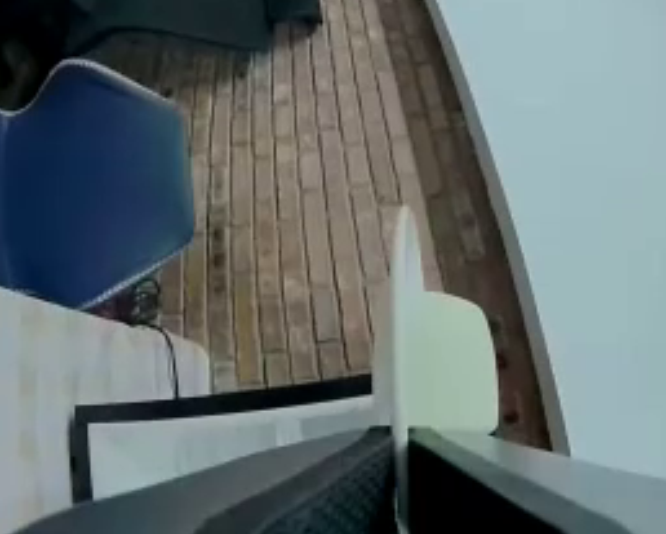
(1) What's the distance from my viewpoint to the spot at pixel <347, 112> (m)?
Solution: Approximately 0.986 m.
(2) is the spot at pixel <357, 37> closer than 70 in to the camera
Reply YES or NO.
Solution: YES.
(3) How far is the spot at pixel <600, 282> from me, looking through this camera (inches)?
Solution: Approximately 24.7 in.
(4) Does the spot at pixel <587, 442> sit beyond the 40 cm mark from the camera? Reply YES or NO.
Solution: YES.
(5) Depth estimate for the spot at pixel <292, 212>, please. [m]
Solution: Approximately 0.913 m.
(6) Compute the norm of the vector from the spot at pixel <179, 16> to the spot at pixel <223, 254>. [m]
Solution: Approximately 0.638 m.
